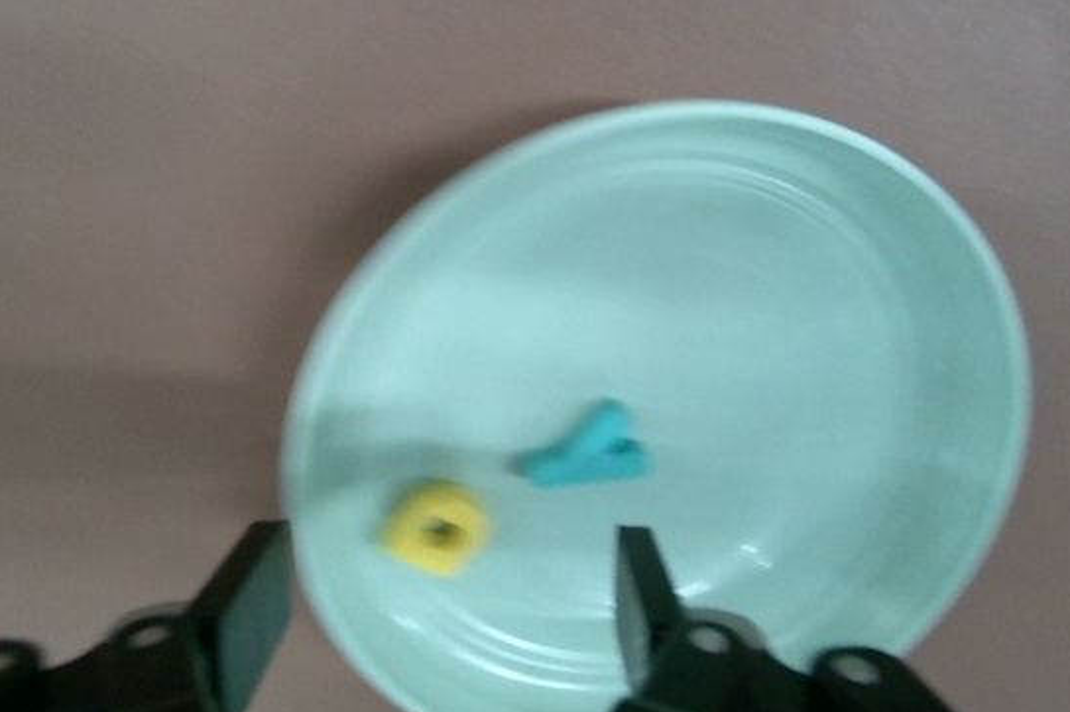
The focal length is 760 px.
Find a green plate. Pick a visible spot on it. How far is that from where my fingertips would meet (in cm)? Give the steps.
Where the fingertips would meet: pixel (456, 559), depth ≈ 16.4 cm
Green plate: pixel (748, 274), depth ≈ 20.8 cm
Ahead = object depth - fingertip depth = 20.8 - 16.4 = 4.4 cm
Right of the fingertips ≈ 7.7 cm
Down from the fingertips ≈ -6.2 cm
Straight-line distance = √(ahead² + right² + down²) = √(4.4² + 7.7² + (-6.2)²) = 10.8 cm
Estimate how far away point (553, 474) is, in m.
0.22
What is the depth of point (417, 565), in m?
0.22
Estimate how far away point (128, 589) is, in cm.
22.1
